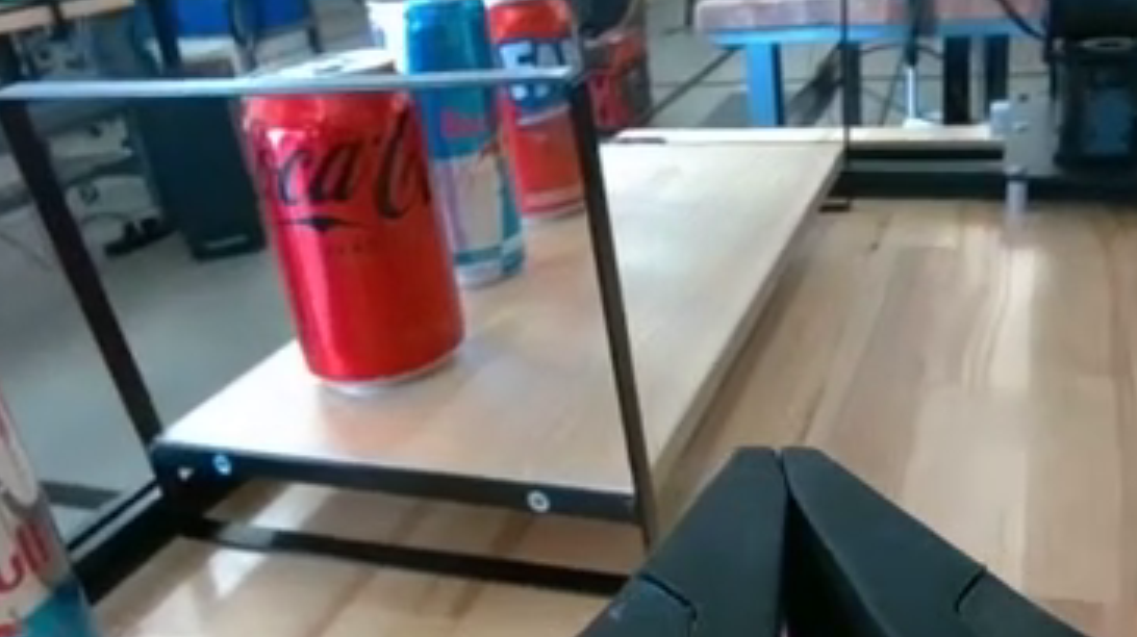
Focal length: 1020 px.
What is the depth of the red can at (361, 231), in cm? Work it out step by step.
True size ≈ 6.1 cm
Edges: (275, 251), (437, 214)
Apparent size = √((437 − 275)² + (251 − 214)²) = 166 px
Depth = focal length × true size ÷ apparent size = 1020 × 6.1 ÷ 166 = 37.5 cm
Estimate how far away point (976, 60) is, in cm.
194.2
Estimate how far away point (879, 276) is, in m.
0.578
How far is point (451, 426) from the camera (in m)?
0.369
